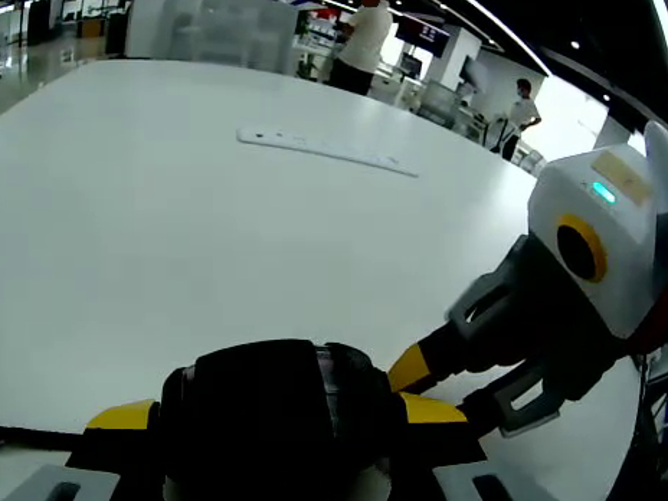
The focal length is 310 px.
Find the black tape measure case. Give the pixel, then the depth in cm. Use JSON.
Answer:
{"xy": [269, 421], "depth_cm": 6.8}

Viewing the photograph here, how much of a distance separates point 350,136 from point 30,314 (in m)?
0.522

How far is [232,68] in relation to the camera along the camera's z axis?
701 millimetres

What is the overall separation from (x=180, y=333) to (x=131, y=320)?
1.25 inches

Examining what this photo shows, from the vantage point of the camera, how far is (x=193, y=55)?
790mm

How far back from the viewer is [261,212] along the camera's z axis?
0.266 meters

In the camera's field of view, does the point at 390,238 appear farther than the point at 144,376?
Yes

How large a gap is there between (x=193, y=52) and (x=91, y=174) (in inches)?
33.32

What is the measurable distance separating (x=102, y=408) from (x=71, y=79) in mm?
685

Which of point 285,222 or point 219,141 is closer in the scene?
point 285,222

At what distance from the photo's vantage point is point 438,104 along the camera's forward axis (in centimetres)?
379.0

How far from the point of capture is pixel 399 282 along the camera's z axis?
0.264 m

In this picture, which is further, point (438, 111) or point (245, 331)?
point (438, 111)

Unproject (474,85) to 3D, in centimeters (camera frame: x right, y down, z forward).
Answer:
(294.3, -324.9, 505.3)

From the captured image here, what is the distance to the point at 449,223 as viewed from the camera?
39.8 cm

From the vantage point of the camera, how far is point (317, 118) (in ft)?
1.756

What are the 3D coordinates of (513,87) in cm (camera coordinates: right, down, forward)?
(371.6, -318.5, 470.9)

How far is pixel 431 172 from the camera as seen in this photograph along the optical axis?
0.538 meters

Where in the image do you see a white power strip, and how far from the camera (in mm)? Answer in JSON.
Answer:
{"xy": [328, 150], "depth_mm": 430}
